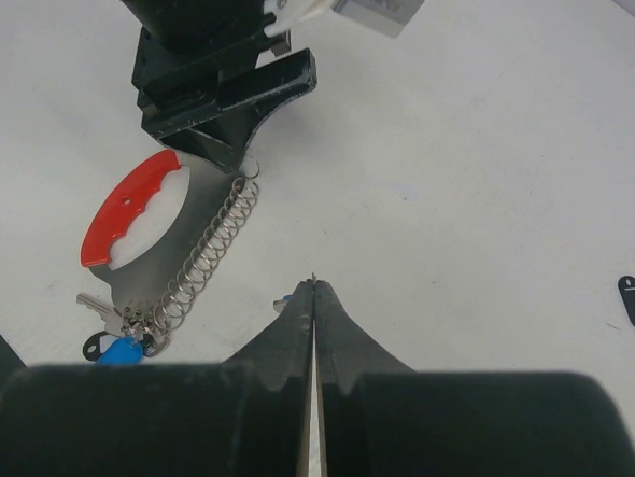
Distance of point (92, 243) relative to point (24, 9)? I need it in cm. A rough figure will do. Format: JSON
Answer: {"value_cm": 25}
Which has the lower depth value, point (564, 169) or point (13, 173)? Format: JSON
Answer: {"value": "point (13, 173)"}
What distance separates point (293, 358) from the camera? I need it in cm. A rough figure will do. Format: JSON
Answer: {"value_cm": 8}
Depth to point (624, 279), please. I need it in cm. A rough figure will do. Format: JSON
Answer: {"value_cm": 37}
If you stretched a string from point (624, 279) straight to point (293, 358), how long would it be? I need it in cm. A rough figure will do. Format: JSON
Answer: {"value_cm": 40}
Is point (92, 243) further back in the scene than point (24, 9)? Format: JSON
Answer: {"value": false}
